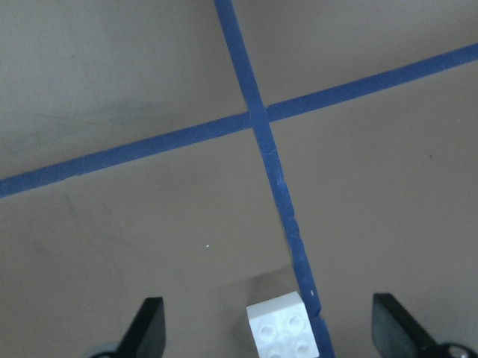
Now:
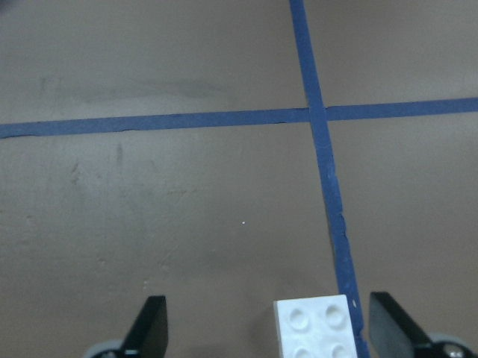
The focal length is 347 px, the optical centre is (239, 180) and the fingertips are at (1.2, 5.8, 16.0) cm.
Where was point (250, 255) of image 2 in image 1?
[219, 273]
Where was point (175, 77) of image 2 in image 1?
[100, 104]
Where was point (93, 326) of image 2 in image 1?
out of view
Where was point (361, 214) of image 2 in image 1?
[311, 214]
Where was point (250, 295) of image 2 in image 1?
[226, 306]
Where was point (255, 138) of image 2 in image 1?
[201, 157]
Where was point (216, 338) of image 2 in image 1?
[204, 345]
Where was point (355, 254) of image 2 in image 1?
[309, 251]
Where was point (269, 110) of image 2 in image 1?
[209, 123]
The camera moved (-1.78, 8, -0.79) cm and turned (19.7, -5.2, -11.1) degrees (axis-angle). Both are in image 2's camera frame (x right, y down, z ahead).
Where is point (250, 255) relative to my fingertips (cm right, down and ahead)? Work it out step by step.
Match in image 1: (219, 273)
Lens distortion: small
With the camera's turn undone = (219, 273) rotated by (-19.7, 5.2, 11.1) degrees = (217, 415)
Parallax in y = 415 - 255 = 160 px
Pixels from centre = 415 - 180 = 235 px
Depth = (focal length · move down - pixels from centre · move ahead) / parallax = (347 · 8 - 235 · (-0.79)) / 160 = (2776 - (-185.65)) / 160 = 2961.65 / 160 = 18.5 cm
Right of the camera = (x - centre x) · depth / focal length = (250 - 239) · 18.5 / 347 = 0.6 cm
Down from the camera = (y - centre y) · depth / focal length = (255 - 180) · 18.5 / 347 = 4.0 cm
Offset = (right, down, depth) - fingertips = (0.6, 4.0, 18.5) - (1.2, 5.8, 16.0) = (-0.6, -1.8, 2.5) cm
Between the fingers? no
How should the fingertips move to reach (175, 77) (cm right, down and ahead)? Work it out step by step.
Match in image 1: (100, 104)
Lens distortion: small
With the camera's turn undone = (100, 104) rotated by (-19.7, 5.2, 11.1) degrees = (143, 204)
Parallax in y = 204 - 77 = 127 px
Pixels from centre = 204 - 180 = 24 px
Depth = (focal length · move down - pixels from centre · move ahead) / parallax = (347 · 8 - 24 · (-0.79)) / 127 = (2776 - (-18.96)) / 127 = 2794.96 / 127 = 22.0 cm
Right of the camera = (x - centre x) · depth / focal length = (175 - 239) · 22.0 / 347 = -4.1 cm
Down from the camera = (y - centre y) · depth / focal length = (77 - 180) · 22.0 / 347 = -6.5 cm
Offset = (right, down, depth) - fingertips = (-4.1, -6.5, 22.0) - (1.2, 5.8, 16.0) = (-5.3, -12.3, 6.0) cm
Between the fingers? no
